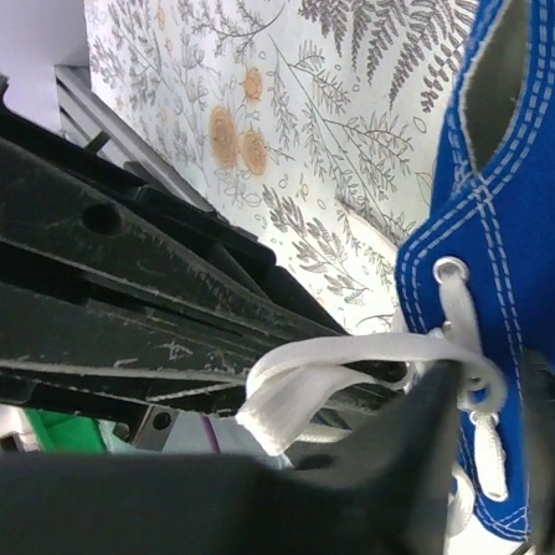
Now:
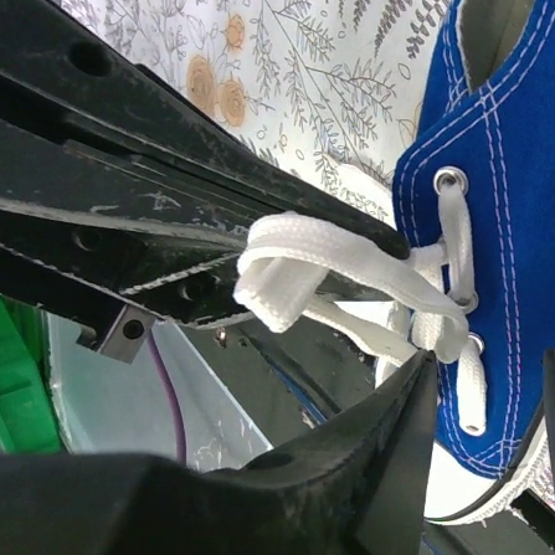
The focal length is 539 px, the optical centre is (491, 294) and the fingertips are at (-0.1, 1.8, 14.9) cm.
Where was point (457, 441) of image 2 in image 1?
[481, 506]
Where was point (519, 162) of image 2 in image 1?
[519, 248]
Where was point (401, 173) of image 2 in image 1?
[402, 262]
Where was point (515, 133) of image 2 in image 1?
[514, 221]
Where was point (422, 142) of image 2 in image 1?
[420, 233]
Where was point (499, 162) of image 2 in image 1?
[498, 249]
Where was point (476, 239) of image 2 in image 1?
[481, 321]
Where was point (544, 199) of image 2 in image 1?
[549, 282]
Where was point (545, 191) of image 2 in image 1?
[549, 275]
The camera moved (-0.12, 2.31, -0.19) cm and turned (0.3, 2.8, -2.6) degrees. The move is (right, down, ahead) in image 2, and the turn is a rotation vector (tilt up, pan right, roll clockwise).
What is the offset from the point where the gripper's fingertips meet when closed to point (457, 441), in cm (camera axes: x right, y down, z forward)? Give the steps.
Same point in image 1: (481, 506)
Lens distortion: small
With the camera's turn undone = (481, 506) rotated by (-0.3, -2.8, 2.6) degrees = (445, 509)
Parallax in y = 509 − 441 = 68 px
Pixels from centre = 509 − 294 = 215 px
Depth = (focal length × move down − pixels from centre × move ahead) ÷ parallax = (539 × 2.31 − 215 × (-0.19)) ÷ 68 = (1245.09 − (-40.85)) ÷ 68 = 1285.94 ÷ 68 = 18.9 cm
Right of the camera = (x − centre x) × depth ÷ focal length = (457 − 491) × 18.9 ÷ 539 = -1.2 cm
Down from the camera = (y − centre y) × depth ÷ focal length = (441 − 294) × 18.9 ÷ 539 = 5.2 cm
From the fingertips = (right, down, depth) − fingertips = (-1.2, 5.2, 18.9) − (-0.1, 1.8, 14.9) = (-1.1, 3.4, 4.0) cm
If I closed now, would that point be between the fingertips? no
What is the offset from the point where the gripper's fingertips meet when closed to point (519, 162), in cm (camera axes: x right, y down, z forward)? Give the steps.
Same point in image 1: (519, 248)
Lens distortion: small
With the camera's turn undone = (519, 248) rotated by (-0.3, -2.8, 2.6) degrees = (495, 252)
Parallax in y = 252 − 162 = 90 px
Pixels from centre = 252 − 294 = -42 px
Depth = (focal length × move down − pixels from centre × move ahead) ÷ parallax = (539 × 2.31 − (-42) × (-0.19)) ÷ 90 = (1245.09 − 7.98) ÷ 90 = 1237.11 ÷ 90 = 13.7 cm
Right of the camera = (x − centre x) × depth ÷ focal length = (519 − 491) × 13.7 ÷ 539 = 0.7 cm
Down from the camera = (y − centre y) × depth ÷ focal length = (162 − 294) × 13.7 ÷ 539 = -3.4 cm
From the fingertips = (right, down, depth) − fingertips = (0.7, -3.4, 13.7) − (-0.1, 1.8, 14.9) = (0.8, -5.2, -1.2) cm
If I closed now, would that point be between the fingertips? no
